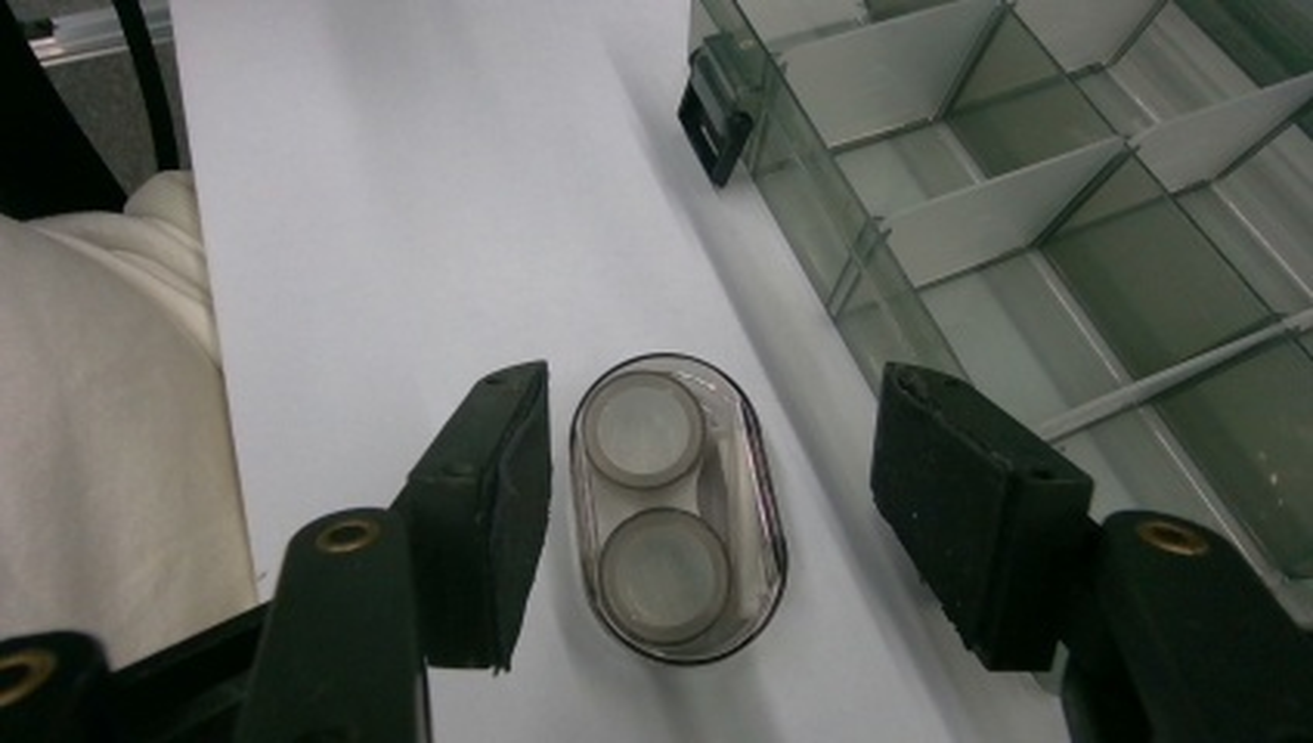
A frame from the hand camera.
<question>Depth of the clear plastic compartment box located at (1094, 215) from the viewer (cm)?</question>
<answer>16.1 centimeters.</answer>
